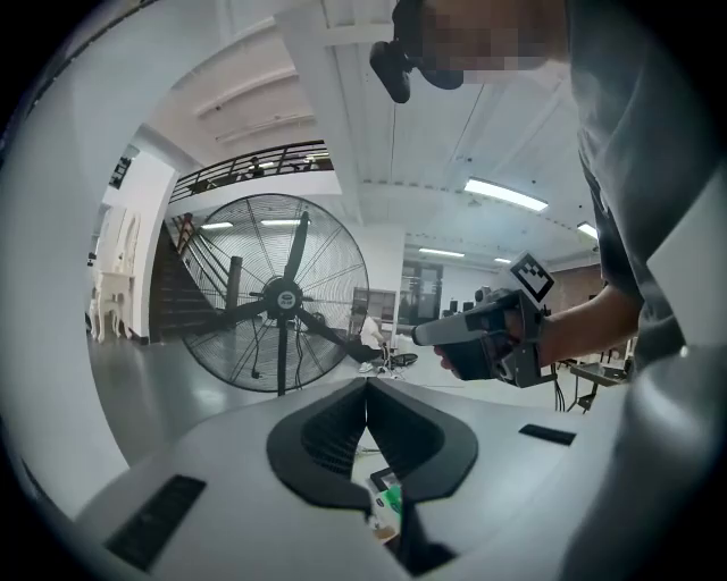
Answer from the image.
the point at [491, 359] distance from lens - 177mm
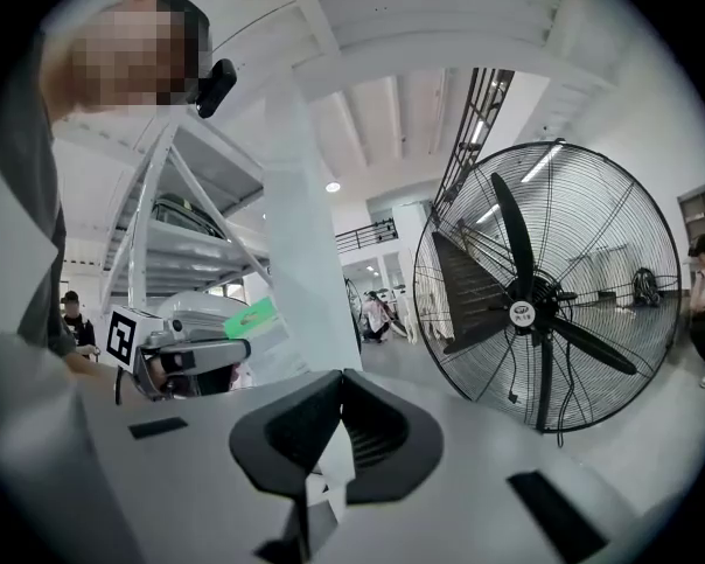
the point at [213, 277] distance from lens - 874mm
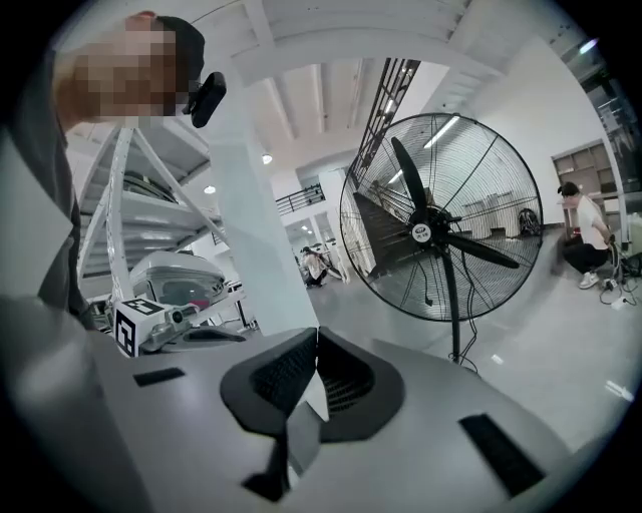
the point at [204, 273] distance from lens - 504mm
